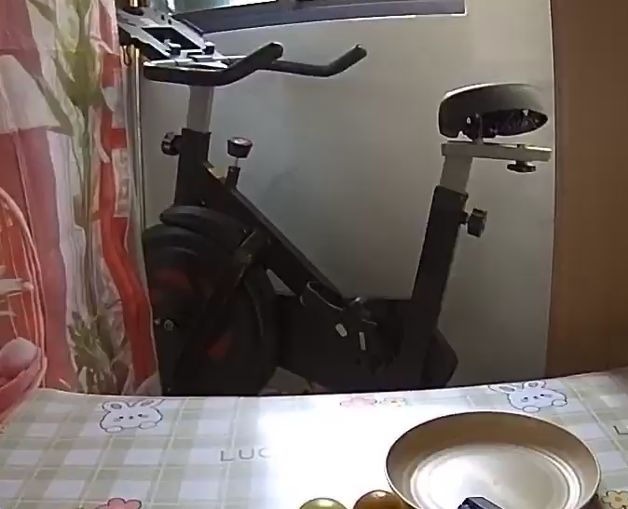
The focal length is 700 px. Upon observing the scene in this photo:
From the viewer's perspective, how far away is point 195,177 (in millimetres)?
1481

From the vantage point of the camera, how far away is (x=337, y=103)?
1611 mm

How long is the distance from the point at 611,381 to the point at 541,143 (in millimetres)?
671

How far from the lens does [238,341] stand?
1515mm

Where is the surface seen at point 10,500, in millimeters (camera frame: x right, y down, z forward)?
(-275, 222, 564)

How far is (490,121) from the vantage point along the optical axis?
114.7 centimetres

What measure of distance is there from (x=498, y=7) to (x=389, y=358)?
77.5 centimetres

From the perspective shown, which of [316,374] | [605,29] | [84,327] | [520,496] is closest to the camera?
[520,496]

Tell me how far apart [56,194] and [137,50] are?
44.3cm

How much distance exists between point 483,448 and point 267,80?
122.3 centimetres

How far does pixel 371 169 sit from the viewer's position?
1632 millimetres

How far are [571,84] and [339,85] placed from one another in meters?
0.83

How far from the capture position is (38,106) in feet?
3.23

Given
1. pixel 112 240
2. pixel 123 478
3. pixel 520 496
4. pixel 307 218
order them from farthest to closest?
pixel 307 218
pixel 112 240
pixel 123 478
pixel 520 496

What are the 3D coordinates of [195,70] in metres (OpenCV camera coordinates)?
(-0.200, -0.325, 1.180)

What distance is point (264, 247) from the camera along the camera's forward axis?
1446 mm

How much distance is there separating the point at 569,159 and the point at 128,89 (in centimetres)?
91.8

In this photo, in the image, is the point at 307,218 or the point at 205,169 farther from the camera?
the point at 307,218

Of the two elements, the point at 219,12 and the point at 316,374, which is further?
the point at 219,12

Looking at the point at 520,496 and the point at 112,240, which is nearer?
the point at 520,496

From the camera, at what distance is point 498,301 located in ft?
5.30

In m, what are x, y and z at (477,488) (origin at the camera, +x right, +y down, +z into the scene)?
(0.144, 0.197, 0.564)

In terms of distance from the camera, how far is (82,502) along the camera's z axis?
56.7 centimetres
